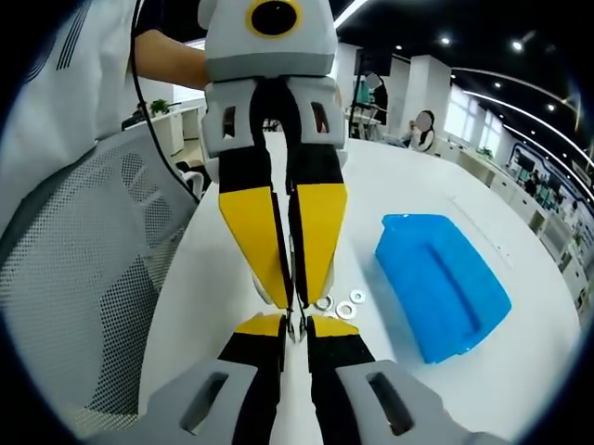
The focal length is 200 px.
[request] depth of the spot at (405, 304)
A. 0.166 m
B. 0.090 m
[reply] A
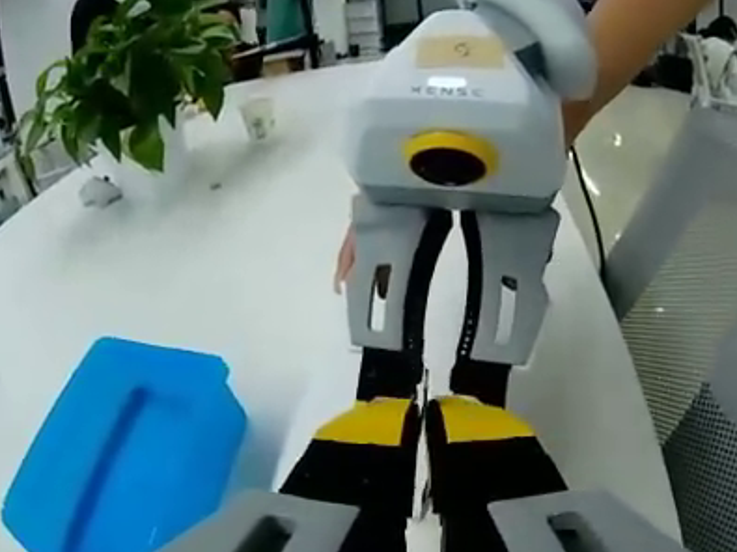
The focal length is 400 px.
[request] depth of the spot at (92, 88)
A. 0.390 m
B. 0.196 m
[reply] A
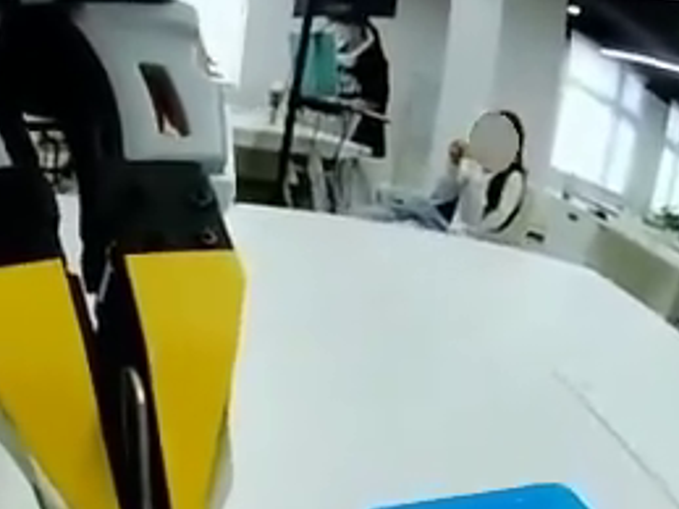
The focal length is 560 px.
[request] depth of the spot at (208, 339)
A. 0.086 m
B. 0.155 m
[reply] A
